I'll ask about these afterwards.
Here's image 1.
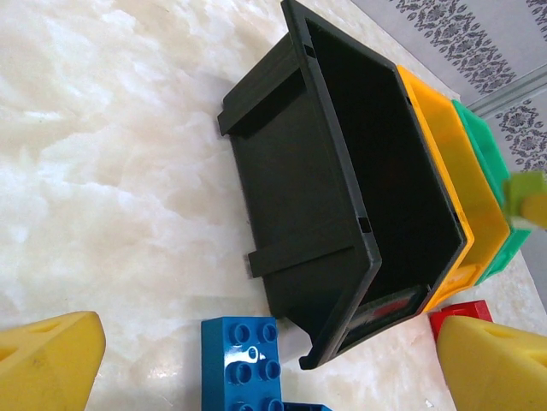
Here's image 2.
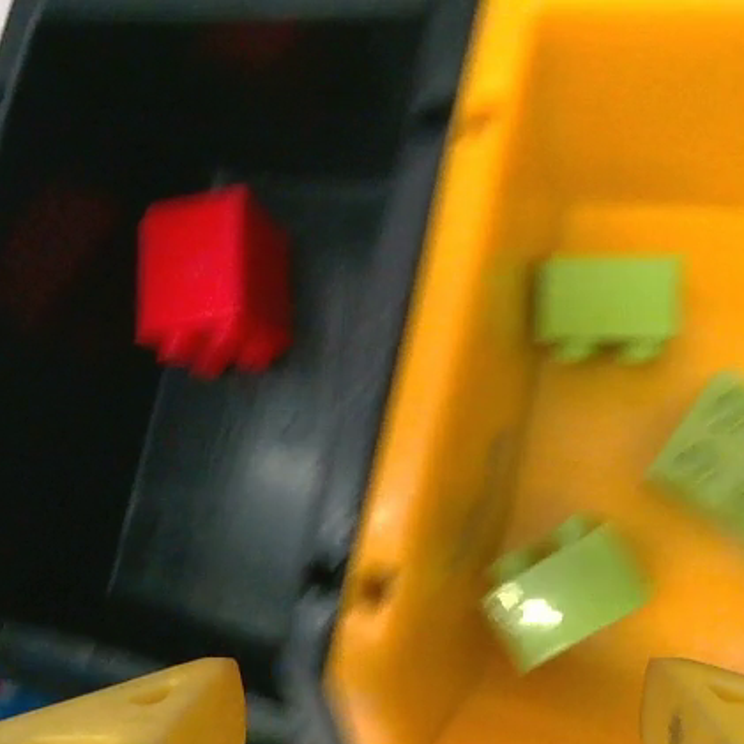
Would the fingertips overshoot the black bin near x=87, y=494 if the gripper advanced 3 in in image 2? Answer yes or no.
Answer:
No.
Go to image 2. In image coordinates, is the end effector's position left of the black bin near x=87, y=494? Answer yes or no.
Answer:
No.
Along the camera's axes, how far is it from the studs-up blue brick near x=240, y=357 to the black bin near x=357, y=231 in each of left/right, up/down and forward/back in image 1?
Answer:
Right: 1.9 in, up: 2.2 in, back: 0.4 in.
